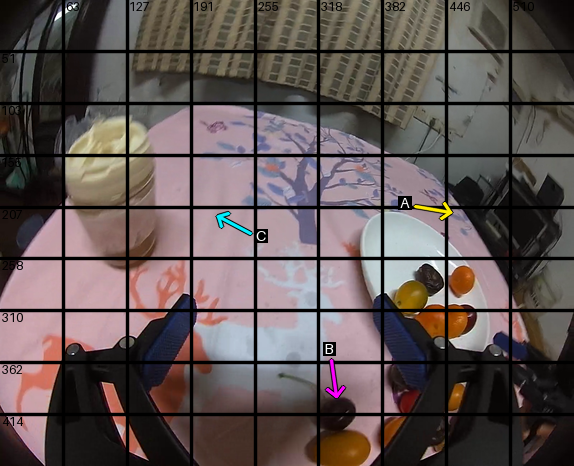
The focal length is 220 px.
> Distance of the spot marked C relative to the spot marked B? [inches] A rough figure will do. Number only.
9
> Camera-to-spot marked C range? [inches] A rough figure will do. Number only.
10
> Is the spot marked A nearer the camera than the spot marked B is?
no
